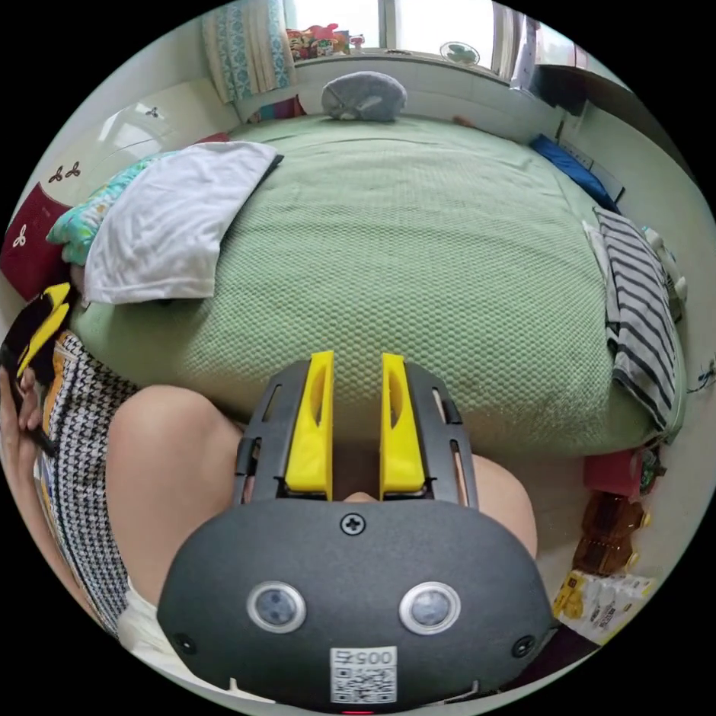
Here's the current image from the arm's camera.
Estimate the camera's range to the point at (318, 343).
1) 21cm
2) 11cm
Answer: 1
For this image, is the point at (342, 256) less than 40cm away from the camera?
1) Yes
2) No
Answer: 1
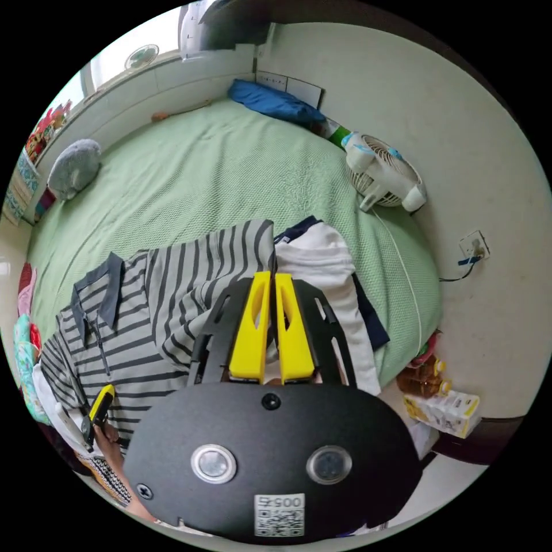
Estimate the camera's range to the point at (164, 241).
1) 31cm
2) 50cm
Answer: 1
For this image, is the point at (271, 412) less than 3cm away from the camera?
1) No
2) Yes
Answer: 1
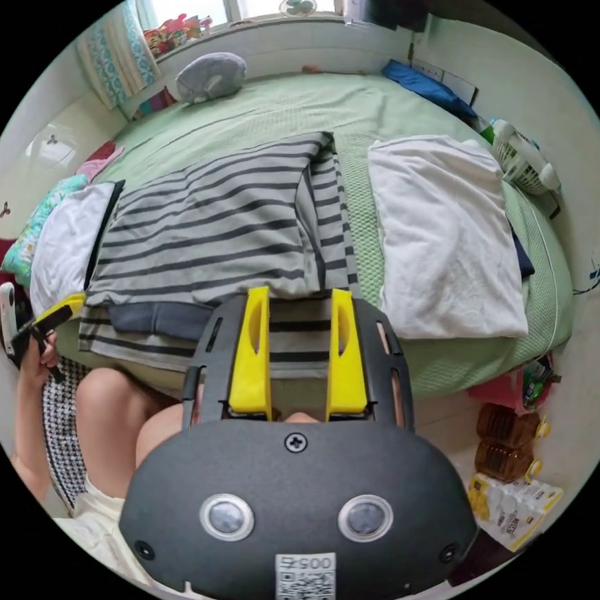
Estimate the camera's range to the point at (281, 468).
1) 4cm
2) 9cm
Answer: 1
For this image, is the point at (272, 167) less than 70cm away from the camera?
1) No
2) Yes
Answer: 2
